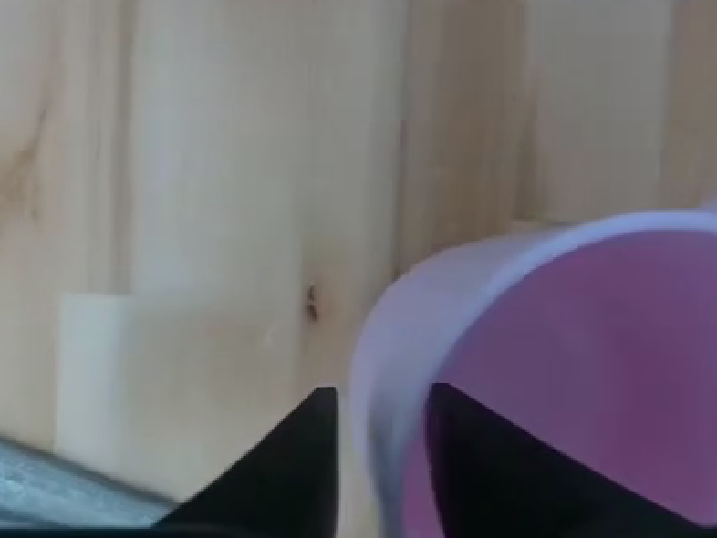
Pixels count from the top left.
the pink mug lateral side relative to the gripper	right
the pink mug depth (cm)	12.9
required vertical end effector shift to the pink mug, wrist frame (cm; positive means down)	-0.5
